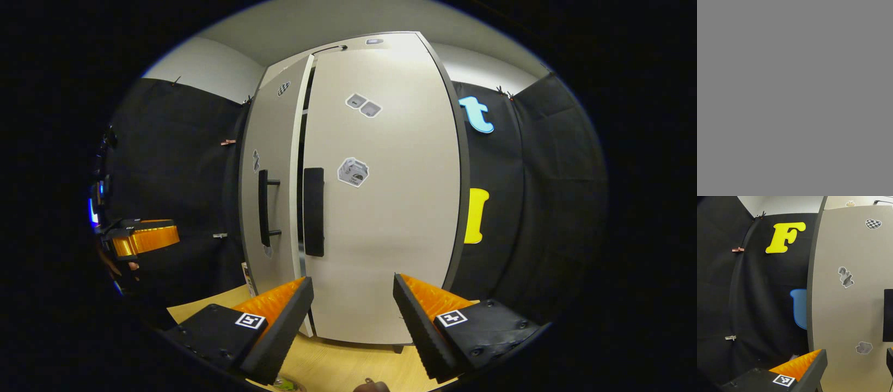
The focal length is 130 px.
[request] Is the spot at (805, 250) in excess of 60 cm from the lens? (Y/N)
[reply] Y.
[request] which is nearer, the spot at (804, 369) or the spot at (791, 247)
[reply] The spot at (804, 369).
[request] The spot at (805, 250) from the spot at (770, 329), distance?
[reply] Approx. 64.7 cm.
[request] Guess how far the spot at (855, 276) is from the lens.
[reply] Approx. 30.3 cm.
